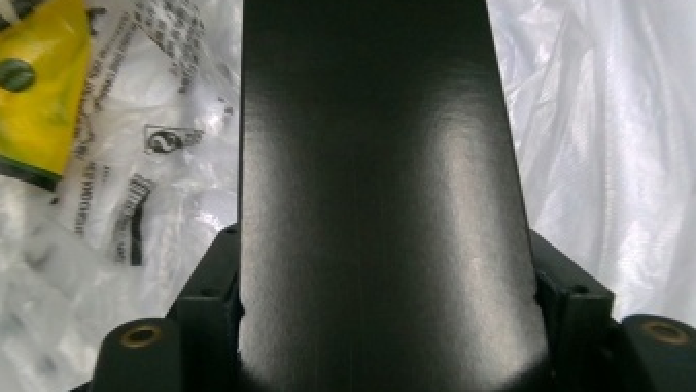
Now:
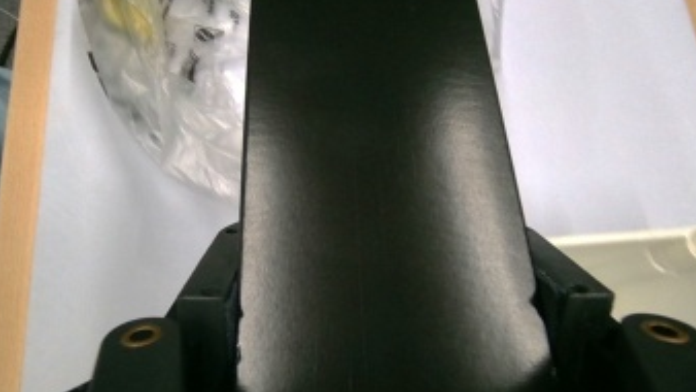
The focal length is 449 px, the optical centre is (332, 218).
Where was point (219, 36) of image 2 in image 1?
[191, 143]
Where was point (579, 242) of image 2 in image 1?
out of view
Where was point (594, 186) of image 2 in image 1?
out of view
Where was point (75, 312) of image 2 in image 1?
out of view
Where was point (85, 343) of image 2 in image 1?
out of view
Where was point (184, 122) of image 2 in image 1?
out of view
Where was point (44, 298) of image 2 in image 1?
out of view
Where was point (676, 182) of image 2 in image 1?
out of view
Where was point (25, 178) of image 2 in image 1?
out of view
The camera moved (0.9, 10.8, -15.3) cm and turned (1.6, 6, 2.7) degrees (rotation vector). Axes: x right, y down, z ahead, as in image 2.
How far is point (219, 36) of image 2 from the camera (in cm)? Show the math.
Same point in image 1: (191, 143)
Lens distortion: small
With the camera's turn undone = (191, 143) rotated by (-1.6, -6, -2.7) degrees = (135, 161)
Shift in y = 161 − 36 = 125 px
Pixels from centre = 161 − 218 = -57 px
Depth = (focal length × move down − pixels from centre × move ahead) / shift = (449 × 10.8 − (-57) × (-15.3)) / 125 = (4849.2 − 872.1) / 125 = 3977.1 / 125 = 31.8 cm
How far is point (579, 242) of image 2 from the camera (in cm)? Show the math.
Same point in image 1: out of view, so can't triangulate
Depth ≈ 22.4 cm
